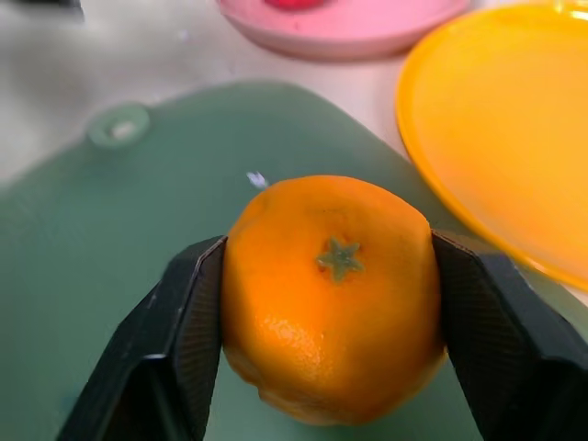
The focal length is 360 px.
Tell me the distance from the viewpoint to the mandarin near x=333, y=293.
~3 in
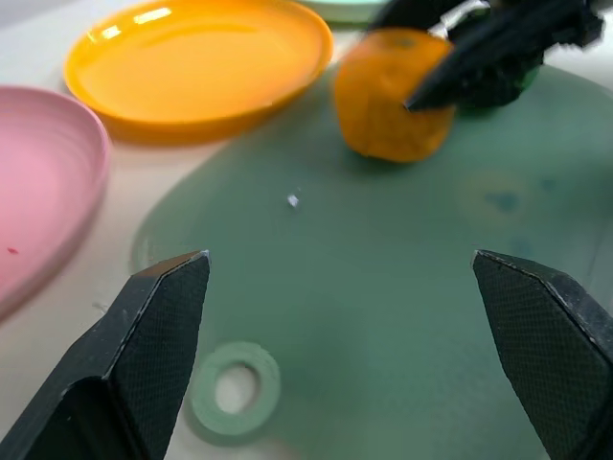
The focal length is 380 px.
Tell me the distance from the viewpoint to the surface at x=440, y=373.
~6 in
